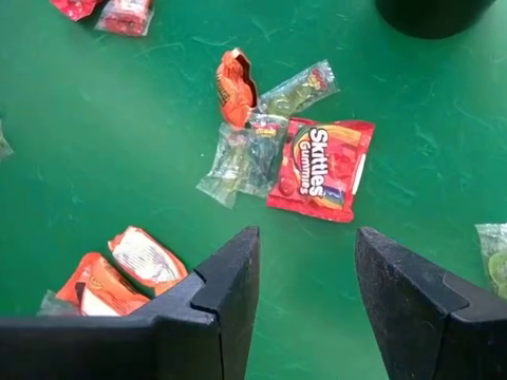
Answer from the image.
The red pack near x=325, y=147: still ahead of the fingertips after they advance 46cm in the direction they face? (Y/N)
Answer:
N
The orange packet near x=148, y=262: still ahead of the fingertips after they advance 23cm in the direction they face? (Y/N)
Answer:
N
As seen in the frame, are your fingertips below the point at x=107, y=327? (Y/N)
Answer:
N
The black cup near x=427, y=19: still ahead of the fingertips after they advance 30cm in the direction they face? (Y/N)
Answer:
N
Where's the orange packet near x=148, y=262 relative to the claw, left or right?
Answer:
left
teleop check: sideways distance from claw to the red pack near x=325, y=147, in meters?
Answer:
0.025 to the right
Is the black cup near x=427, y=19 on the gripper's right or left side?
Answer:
right
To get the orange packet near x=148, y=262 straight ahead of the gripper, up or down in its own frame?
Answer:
down
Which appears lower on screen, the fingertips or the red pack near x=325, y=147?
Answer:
the fingertips
